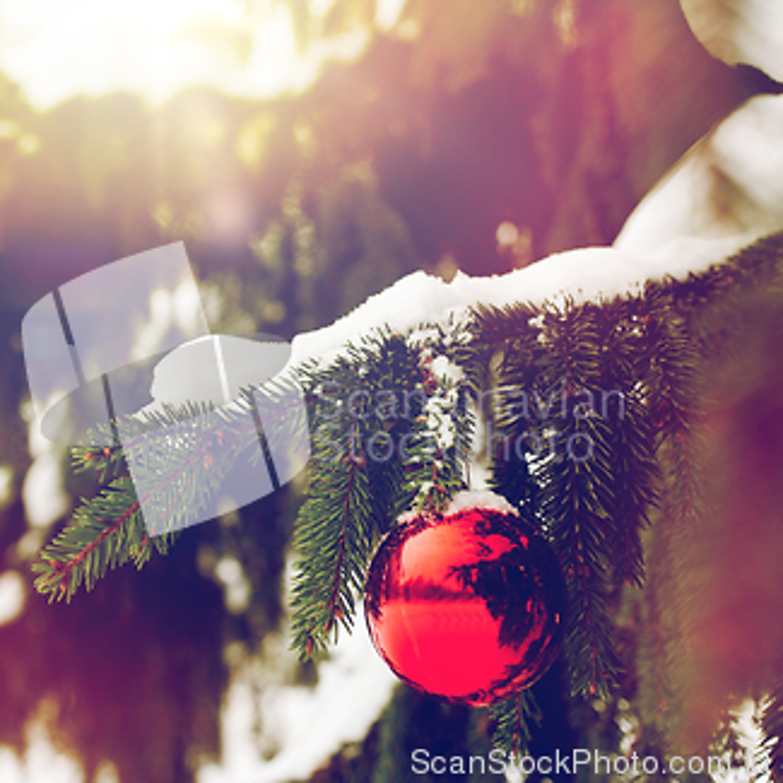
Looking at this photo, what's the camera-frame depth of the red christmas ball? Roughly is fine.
about 9 inches
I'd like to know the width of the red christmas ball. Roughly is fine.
about 3 inches
